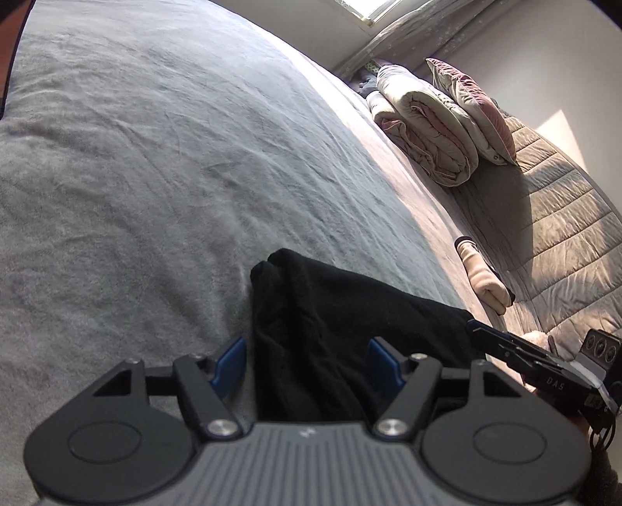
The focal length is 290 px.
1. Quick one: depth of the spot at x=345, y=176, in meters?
0.419 m.
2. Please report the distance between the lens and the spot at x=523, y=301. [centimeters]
80.7 cm.
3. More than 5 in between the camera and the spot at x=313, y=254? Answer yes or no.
Yes.
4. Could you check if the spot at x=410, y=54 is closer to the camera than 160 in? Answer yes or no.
Yes.
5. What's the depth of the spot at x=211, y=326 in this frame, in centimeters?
14.7 cm.
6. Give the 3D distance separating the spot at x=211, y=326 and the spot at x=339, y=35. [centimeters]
261.0 cm.
